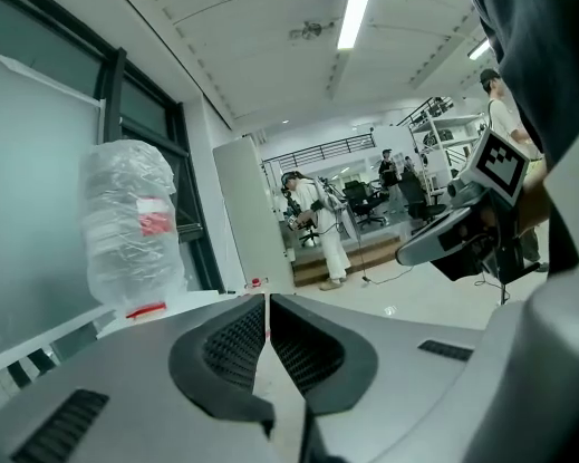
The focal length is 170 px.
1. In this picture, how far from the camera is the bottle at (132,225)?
0.31 m
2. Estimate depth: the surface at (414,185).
2.91 m
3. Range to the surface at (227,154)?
1.59 m
